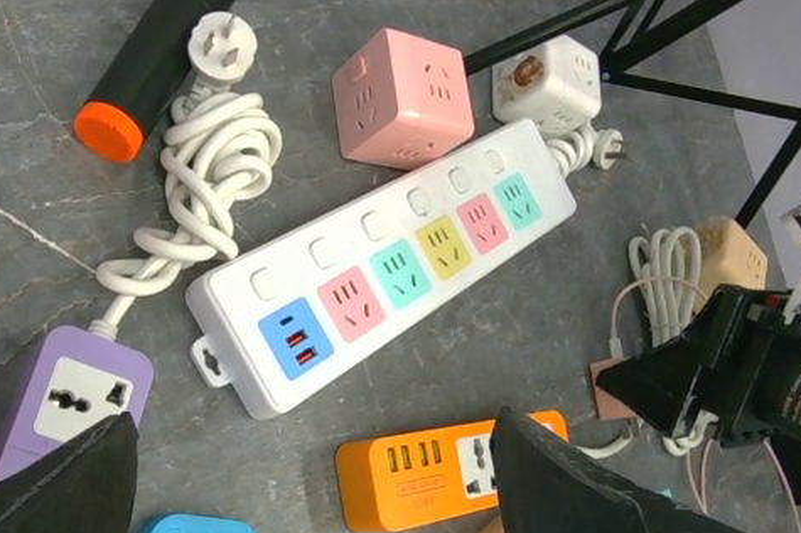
<question>Say the gripper slides left. Does it end up farther from the pink socket cube at <400, 83>? (yes/no)</question>
<answer>Yes.</answer>
<question>Given a maximum fingertip travel of 20cm, is the orange power strip within reach of the gripper? (yes/no)</question>
<answer>No.</answer>
<question>Where is the pink socket cube at <400, 83> vertically in the frame compared to the orange power strip, up or down?</question>
<answer>Up.</answer>
<question>Would 40cm of travel straight ahead put the fingertips further forward than the pink socket cube at <400, 83>? (yes/no)</question>
<answer>Yes.</answer>
